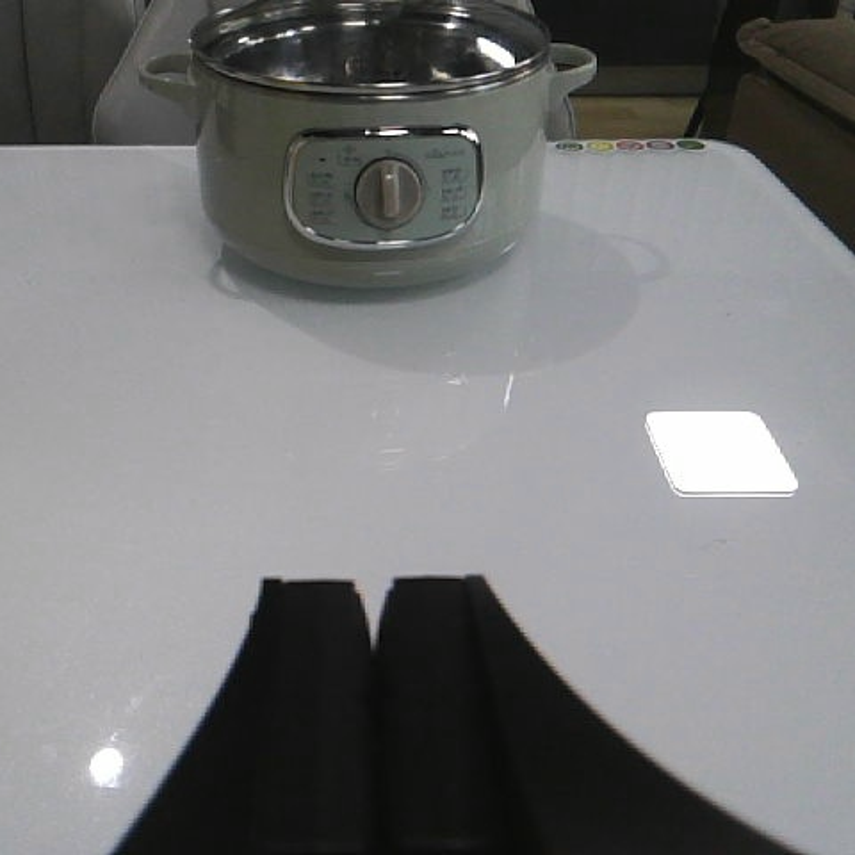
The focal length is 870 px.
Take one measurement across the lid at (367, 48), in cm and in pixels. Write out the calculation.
Actual size: about 23.2 cm
Edge pixels: (193, 48), (547, 48)
Size in the image = 547 - 193 = 354 px
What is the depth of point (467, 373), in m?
0.523
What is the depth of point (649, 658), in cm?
35.8
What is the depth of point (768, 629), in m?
0.371
